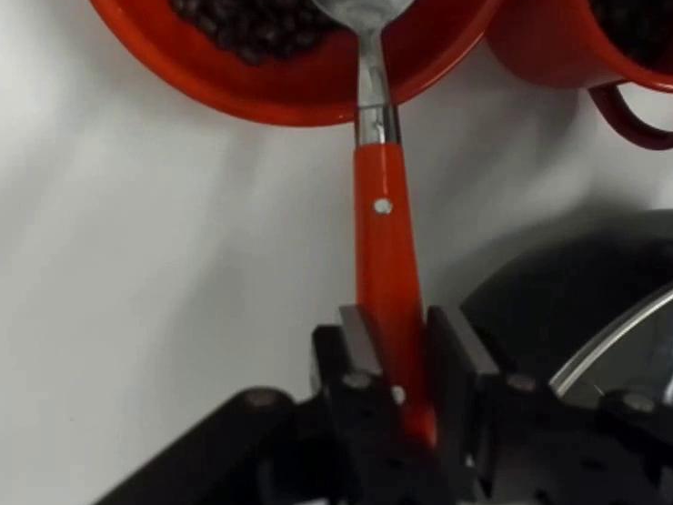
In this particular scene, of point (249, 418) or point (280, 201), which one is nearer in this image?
point (249, 418)

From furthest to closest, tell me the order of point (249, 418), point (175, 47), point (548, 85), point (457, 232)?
point (457, 232), point (548, 85), point (175, 47), point (249, 418)

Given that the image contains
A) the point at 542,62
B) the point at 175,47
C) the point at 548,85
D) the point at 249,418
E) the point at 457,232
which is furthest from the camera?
the point at 457,232

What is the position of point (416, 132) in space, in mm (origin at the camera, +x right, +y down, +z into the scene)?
(34, -52, 295)

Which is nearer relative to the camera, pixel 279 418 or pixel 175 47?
pixel 279 418

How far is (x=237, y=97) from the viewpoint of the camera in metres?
0.230

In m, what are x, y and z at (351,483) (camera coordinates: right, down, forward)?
(0.002, 0.035, 0.100)

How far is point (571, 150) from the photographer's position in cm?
31.3

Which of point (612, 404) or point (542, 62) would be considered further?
point (542, 62)

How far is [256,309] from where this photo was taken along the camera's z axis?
0.293 m

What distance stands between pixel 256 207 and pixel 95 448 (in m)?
0.130

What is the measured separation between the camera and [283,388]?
0.302 m

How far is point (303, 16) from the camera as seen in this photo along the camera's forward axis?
25.8cm

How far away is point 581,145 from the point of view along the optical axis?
31.3cm

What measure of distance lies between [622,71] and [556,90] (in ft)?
0.278

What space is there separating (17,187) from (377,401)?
203 mm

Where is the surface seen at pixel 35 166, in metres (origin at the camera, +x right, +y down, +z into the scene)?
(-0.123, -0.035, 0.263)

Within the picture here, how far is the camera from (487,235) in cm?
31.1

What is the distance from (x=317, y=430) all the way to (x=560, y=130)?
231 mm

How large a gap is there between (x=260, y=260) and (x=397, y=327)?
0.437 ft

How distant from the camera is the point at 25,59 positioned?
0.256 m

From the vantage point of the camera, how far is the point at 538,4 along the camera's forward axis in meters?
0.231

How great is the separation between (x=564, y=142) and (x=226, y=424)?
245 millimetres
